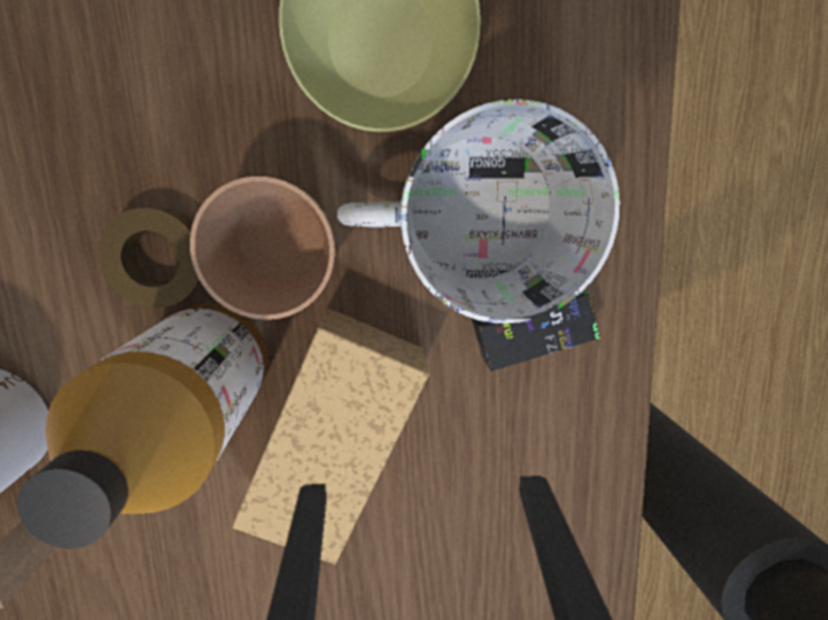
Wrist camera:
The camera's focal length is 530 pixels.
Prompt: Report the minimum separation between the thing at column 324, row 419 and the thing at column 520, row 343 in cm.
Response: 3.4

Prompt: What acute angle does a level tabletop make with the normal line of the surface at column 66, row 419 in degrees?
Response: 35

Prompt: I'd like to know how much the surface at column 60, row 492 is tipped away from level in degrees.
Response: 0

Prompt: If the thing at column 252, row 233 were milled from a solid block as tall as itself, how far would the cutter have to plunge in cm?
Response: 5.1

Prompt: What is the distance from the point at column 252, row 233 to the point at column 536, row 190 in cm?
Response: 16.6

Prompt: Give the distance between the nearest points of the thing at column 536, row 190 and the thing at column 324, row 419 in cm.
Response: 4.3

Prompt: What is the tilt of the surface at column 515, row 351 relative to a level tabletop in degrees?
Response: 0

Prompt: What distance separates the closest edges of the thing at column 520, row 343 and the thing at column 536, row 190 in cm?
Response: 1.6

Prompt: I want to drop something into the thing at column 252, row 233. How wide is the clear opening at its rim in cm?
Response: 6.6

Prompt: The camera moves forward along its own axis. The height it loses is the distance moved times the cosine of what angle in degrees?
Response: 14

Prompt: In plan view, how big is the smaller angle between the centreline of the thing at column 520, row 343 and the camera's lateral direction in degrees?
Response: 17

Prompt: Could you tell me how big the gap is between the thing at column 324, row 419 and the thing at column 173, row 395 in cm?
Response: 1.8

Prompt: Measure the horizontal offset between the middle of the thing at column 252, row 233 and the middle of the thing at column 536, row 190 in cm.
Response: 11.7

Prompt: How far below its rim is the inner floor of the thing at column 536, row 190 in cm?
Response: 7.2

